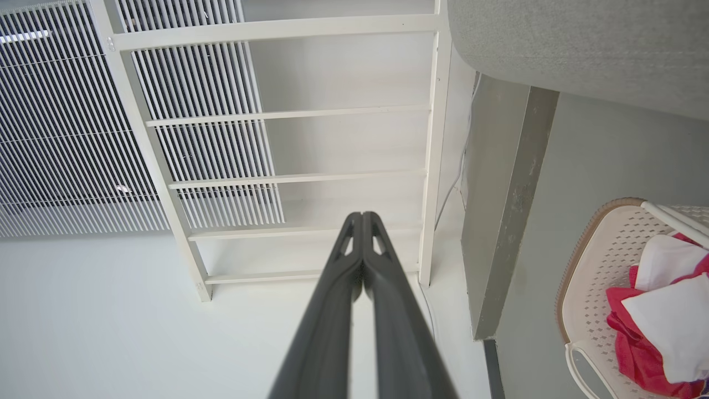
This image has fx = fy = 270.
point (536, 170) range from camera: 69.2 cm
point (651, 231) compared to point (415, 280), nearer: point (651, 231)
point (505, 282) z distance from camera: 85.9 cm
